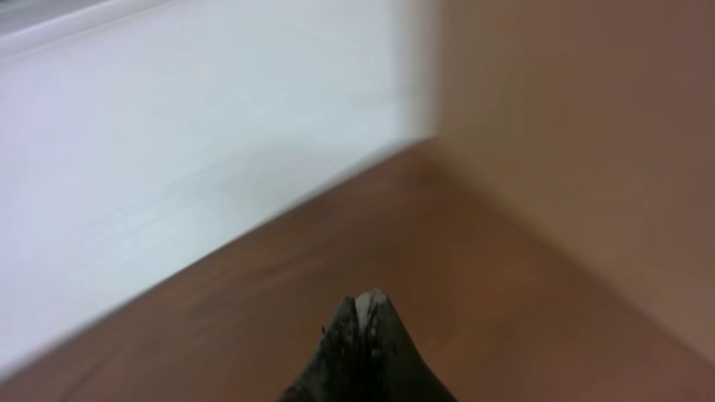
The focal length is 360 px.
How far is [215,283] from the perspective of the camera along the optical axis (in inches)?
21.71

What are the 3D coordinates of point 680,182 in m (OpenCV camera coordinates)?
(0.331, -0.017, 0.364)

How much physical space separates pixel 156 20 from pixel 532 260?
0.556 metres

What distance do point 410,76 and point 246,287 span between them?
16.74 inches

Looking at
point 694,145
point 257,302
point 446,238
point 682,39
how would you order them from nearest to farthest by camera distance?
1. point 682,39
2. point 694,145
3. point 257,302
4. point 446,238

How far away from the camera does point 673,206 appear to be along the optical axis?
0.382m

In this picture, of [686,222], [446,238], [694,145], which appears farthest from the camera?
[446,238]

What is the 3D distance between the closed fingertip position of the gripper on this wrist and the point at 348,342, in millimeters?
27

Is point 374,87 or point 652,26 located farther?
point 374,87

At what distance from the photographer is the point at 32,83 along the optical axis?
0.335 metres

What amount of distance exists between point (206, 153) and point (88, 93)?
0.468 feet

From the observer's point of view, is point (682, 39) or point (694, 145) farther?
point (694, 145)

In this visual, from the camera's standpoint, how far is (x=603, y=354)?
0.435 meters

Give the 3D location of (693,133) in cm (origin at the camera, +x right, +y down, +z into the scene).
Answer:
(31.5, -6.1, 33.4)

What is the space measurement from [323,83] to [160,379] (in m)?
0.458

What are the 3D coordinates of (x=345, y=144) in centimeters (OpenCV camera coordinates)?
(-1.5, -9.5, 62.6)

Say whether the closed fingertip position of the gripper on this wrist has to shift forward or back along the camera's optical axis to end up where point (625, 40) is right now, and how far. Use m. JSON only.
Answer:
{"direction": "forward", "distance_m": 0.244}

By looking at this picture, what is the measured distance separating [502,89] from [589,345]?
341 mm

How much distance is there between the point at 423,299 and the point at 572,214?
9.25 inches

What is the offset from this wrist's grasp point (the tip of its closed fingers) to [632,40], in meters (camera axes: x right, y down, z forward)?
(0.260, -0.183, 0.239)

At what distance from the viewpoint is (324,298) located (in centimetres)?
51.8

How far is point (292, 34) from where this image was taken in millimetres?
457

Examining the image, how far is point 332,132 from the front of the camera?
23.32 inches

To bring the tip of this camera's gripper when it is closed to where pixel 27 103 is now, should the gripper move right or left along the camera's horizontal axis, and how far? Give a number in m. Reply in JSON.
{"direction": "left", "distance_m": 0.310}

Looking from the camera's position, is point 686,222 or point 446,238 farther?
point 446,238

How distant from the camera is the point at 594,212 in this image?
0.464m

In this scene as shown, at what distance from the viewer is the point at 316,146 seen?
59.0 centimetres
